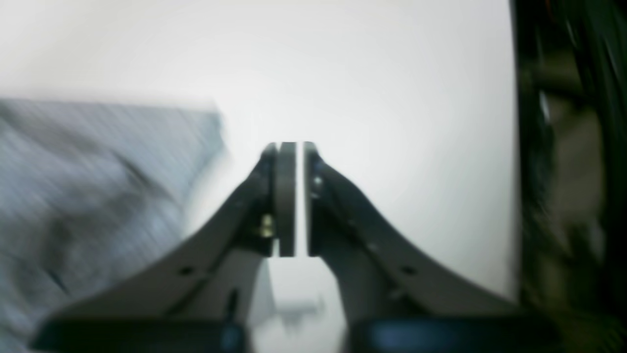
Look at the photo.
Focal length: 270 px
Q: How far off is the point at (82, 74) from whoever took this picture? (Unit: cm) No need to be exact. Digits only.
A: 19
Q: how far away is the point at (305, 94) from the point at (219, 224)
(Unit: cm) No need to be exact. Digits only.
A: 20
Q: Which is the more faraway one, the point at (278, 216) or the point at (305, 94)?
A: point at (305, 94)
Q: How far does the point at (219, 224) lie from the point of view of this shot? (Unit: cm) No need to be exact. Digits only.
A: 7
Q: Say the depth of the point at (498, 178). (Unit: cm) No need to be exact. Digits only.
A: 37
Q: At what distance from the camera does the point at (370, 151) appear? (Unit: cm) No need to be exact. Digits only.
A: 28
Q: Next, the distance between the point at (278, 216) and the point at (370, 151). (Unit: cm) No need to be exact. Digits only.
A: 20
